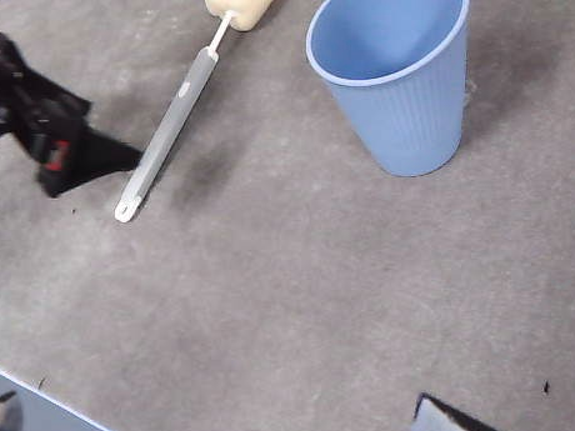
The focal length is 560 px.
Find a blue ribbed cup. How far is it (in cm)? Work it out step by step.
Pixel: (390, 56)
Opposite edges: (330, 88), (464, 88)
Size in pixels = 464 - 330 = 134 px
Real size ≈ 7.5 cm
Depth = focal length × real size / size in pixels = 560 × 7.5 / 134 = 31.3 cm
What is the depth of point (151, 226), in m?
0.463
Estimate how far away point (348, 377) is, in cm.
34.5
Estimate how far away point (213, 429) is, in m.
0.372
